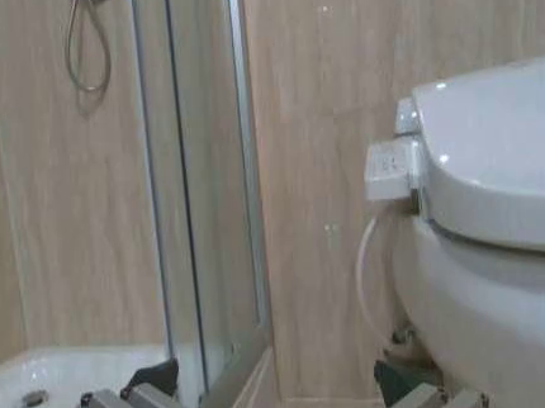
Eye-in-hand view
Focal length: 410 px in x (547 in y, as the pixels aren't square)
Question: Has the spot at pixel (27, 376) got more than 700 millimeters of space between it and the camera? Reply YES or NO.
Answer: YES.

Question: Has the spot at pixel (398, 178) got more than 270 millimeters of space between it and the camera? Reply YES or NO.
Answer: YES.

Question: Has the spot at pixel (441, 63) got more than 400 millimeters of space between it and the camera? Reply YES or NO.
Answer: YES.

